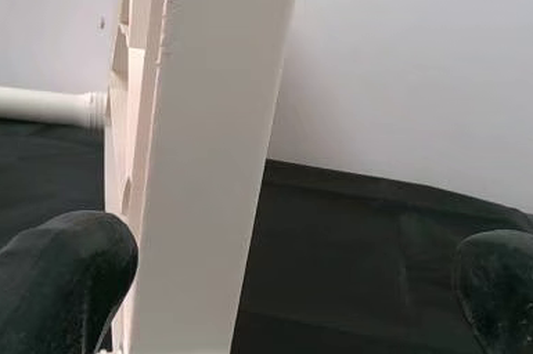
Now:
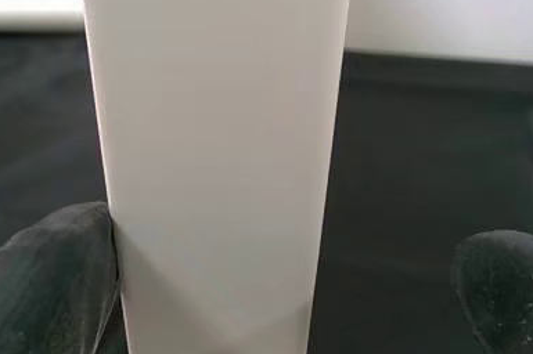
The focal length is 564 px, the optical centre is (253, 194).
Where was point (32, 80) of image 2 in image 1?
out of view
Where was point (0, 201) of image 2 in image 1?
out of view
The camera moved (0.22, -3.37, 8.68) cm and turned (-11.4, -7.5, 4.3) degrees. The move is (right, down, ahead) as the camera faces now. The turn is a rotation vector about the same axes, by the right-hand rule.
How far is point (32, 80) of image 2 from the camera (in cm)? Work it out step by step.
Same point in image 1: out of view, so can't triangulate
Depth ≈ 45.7 cm
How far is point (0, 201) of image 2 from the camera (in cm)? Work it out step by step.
Same point in image 1: out of view, so can't triangulate
Depth ≈ 30.1 cm
